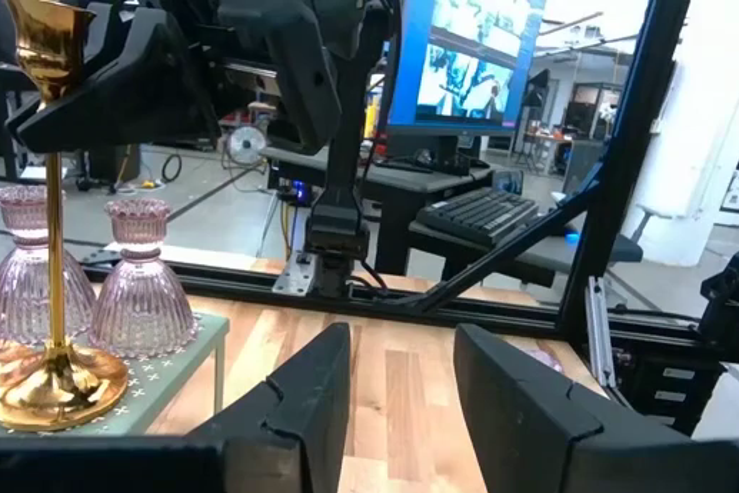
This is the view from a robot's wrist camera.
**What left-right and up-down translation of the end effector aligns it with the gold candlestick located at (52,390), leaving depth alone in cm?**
17.2 cm to the left / 8.9 cm down

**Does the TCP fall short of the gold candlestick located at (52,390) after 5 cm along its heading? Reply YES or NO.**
YES

